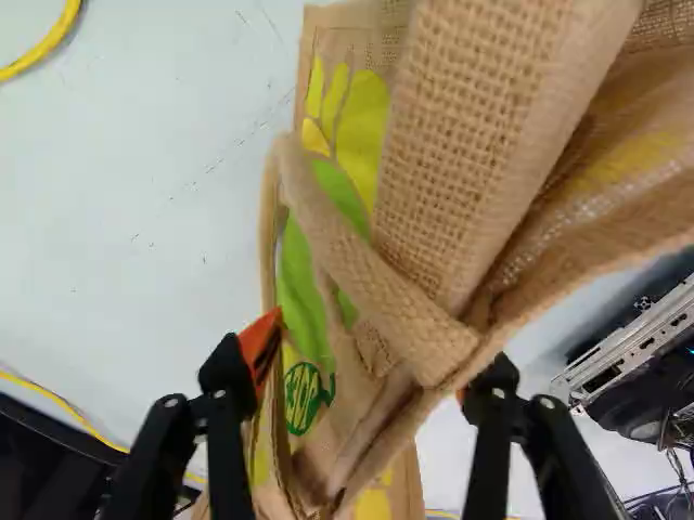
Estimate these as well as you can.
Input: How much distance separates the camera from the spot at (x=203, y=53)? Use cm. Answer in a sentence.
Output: The spot at (x=203, y=53) sits about 23.9 cm away.
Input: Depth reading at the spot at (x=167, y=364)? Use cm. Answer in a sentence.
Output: The spot at (x=167, y=364) sits about 49.0 cm away.
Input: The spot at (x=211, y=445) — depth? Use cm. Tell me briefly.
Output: Roughly 9.5 cm.
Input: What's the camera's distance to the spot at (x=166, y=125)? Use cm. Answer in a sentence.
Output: I'd estimate 27.0 cm.
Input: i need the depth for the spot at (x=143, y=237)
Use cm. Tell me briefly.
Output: Estimated at 34.5 cm.
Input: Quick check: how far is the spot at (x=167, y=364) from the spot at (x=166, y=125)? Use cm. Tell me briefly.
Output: About 43.0 cm apart.
